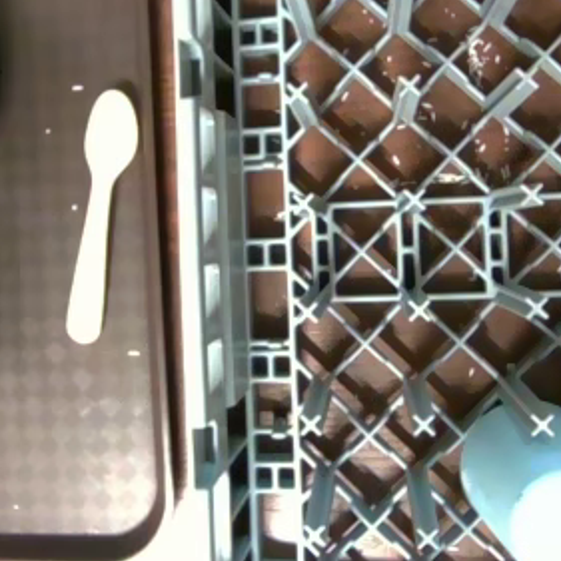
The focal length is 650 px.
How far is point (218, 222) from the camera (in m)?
0.35
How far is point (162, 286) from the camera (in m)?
0.41
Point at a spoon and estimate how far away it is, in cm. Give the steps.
Position in the image: (112, 122)
Endpoints: (90, 343), (115, 90)
Span in the image = √((115 - 90)² + (343 - 90)²) = 254 px
Physical span ≈ 16.1 cm
Distance = focal length × physical span / span in the image = 650 × 16.1 / 254 = 41.2 cm
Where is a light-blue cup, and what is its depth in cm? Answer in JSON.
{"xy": [530, 476], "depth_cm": 28.6}
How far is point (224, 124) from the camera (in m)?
0.35
